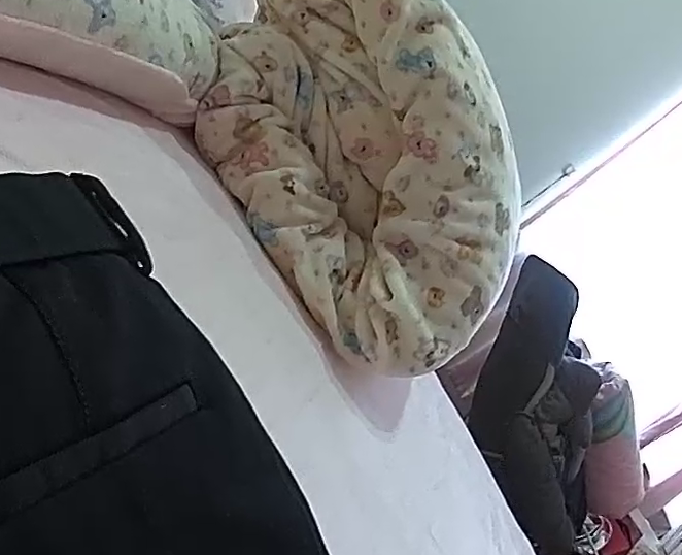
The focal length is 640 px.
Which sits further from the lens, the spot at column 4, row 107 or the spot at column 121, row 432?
The spot at column 4, row 107 is further.
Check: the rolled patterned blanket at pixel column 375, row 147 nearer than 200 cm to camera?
yes
